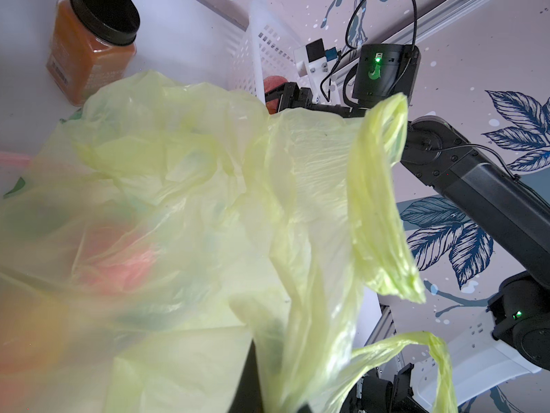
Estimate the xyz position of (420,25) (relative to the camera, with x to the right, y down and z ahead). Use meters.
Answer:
(0.394, -0.461, 0.640)

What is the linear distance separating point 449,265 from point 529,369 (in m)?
0.435

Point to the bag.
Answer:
(294, 179)

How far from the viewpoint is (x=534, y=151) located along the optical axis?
0.552 metres

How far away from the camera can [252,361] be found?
7.4 centimetres

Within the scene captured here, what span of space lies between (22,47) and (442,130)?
1.386 ft

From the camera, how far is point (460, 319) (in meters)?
0.672

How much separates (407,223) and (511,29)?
48.8 cm

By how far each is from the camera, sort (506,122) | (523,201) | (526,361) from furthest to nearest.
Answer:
(506,122)
(526,361)
(523,201)

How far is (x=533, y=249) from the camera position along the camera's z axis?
10.21 inches

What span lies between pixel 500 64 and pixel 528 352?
0.612 m

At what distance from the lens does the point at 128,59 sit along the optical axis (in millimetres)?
195

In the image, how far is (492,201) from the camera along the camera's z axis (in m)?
0.261

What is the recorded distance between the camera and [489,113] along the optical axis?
0.592 m

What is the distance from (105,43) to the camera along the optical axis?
0.552 ft

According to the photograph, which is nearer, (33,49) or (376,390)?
(33,49)

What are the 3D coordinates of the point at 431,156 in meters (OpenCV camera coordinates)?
(0.174, -0.053, 0.266)

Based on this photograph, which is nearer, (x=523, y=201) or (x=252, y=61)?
(x=523, y=201)
